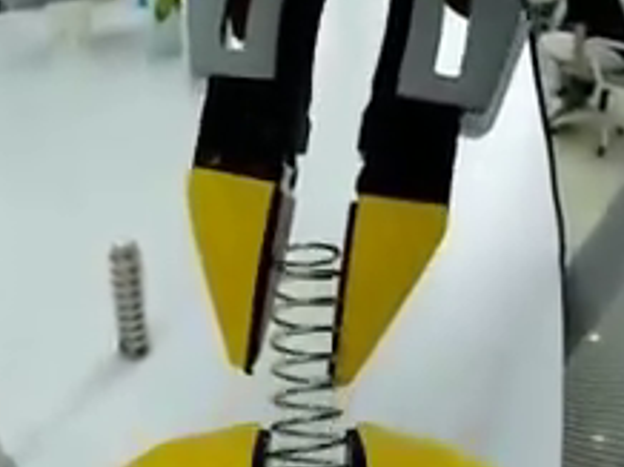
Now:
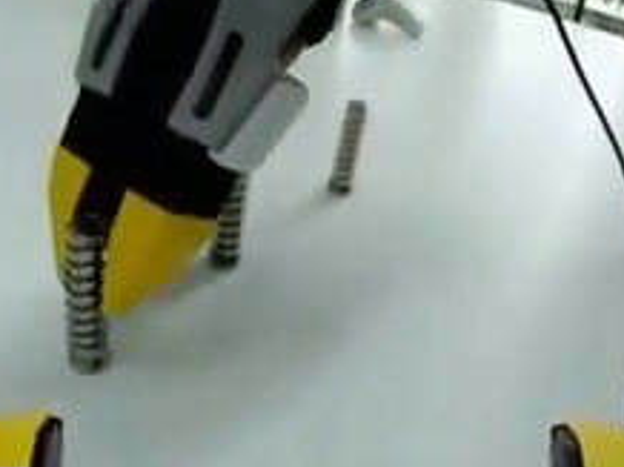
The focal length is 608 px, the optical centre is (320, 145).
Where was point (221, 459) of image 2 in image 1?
out of view
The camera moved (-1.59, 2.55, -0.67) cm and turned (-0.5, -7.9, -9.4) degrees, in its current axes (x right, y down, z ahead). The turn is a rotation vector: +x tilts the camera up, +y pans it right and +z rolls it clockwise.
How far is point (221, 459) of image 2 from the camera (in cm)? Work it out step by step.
Same point in image 1: out of view, so can't triangulate
Estimated depth: about 17.6 cm
